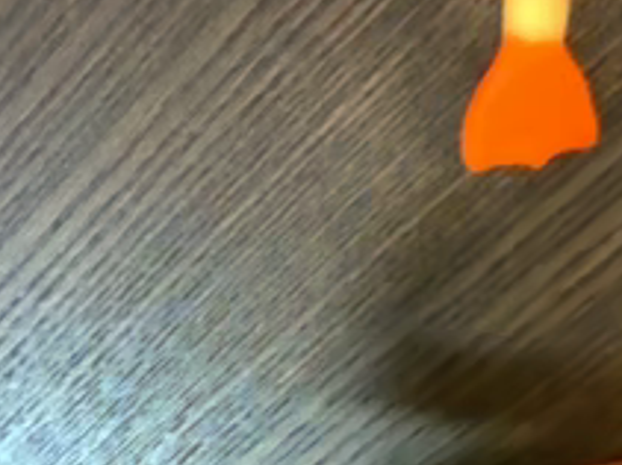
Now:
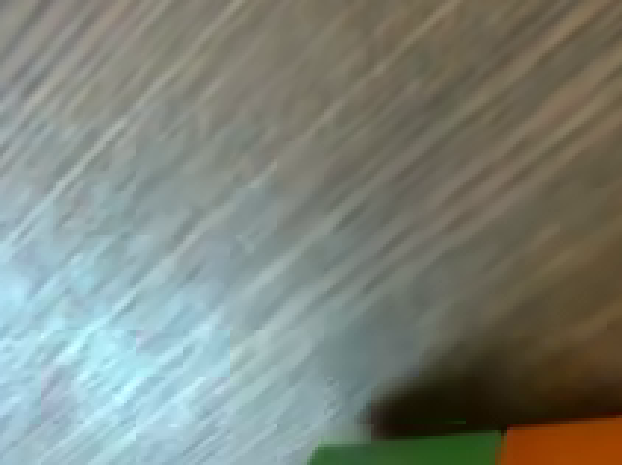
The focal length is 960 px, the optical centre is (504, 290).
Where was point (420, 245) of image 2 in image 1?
[394, 422]
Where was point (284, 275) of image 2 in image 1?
[278, 449]
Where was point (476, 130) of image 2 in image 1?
[440, 324]
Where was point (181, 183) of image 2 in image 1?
[180, 373]
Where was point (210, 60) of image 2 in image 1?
[206, 268]
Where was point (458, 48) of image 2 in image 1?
[422, 256]
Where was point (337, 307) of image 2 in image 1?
out of view
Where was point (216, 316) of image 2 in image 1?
out of view
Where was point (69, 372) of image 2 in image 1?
out of view
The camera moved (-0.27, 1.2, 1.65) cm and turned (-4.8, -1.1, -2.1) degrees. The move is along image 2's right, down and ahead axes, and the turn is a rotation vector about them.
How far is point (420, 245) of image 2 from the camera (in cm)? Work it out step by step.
Same point in image 1: (394, 422)
Lens distortion: small
Without the rotation = (394, 422) rotated by (4.8, 1.1, 2.1) degrees = (410, 337)
Parallax in y = 337 − 245 = 92 px
Pixels from centre = 337 − 290 = 47 px
Depth = (focal length × move down − pixels from centre × move ahead) ÷ parallax = (960 × 1.2 − 47 × 1.65) ÷ 92 = (1152 − 77.55) ÷ 92 = 1074.45 ÷ 92 = 11.7 cm
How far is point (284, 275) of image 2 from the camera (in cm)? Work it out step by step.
Same point in image 1: (278, 449)
Lens distortion: small
Without the rotation = (278, 449) rotated by (4.8, 1.1, 2.1) degrees = (295, 359)
Parallax in y = 359 − 275 = 84 px
Pixels from centre = 359 − 290 = 69 px
Depth = (focal length × move down − pixels from centre × move ahead) ÷ parallax = (960 × 1.2 − 69 × 1.65) ÷ 84 = (1152 − 113.85) ÷ 84 = 1038.15 ÷ 84 = 12.4 cm
